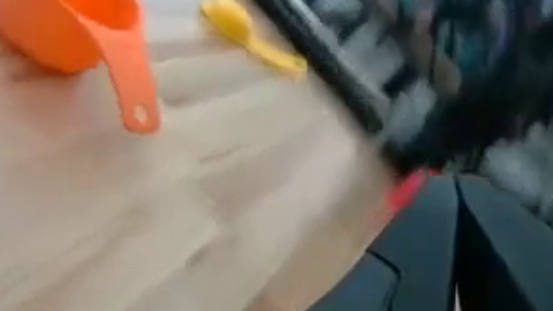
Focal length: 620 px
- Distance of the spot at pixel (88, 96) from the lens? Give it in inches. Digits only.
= 16.2
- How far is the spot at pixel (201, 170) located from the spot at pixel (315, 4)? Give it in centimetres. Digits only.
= 152.4
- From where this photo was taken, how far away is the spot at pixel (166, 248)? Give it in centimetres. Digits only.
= 37.2
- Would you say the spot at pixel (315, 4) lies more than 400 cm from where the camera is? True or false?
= False.
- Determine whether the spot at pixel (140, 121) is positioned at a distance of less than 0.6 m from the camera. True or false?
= True.
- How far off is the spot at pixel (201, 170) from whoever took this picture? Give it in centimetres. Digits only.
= 44.8
